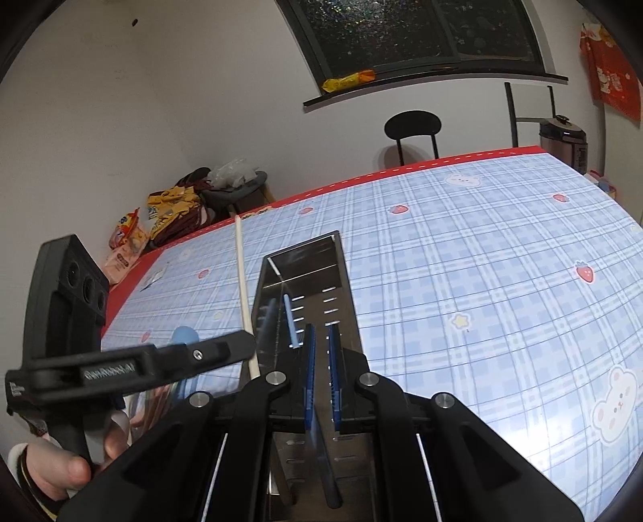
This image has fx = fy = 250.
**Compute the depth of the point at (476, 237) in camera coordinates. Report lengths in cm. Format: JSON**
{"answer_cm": 24}

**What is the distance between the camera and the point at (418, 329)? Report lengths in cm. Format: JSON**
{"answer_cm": 19}

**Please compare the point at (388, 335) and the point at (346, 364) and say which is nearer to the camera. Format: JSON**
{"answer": "point at (346, 364)"}

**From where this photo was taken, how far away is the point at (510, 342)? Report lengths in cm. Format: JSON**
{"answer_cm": 14}

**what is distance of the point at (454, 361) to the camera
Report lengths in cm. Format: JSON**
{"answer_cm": 16}

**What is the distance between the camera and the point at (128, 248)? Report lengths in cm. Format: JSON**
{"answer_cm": 70}

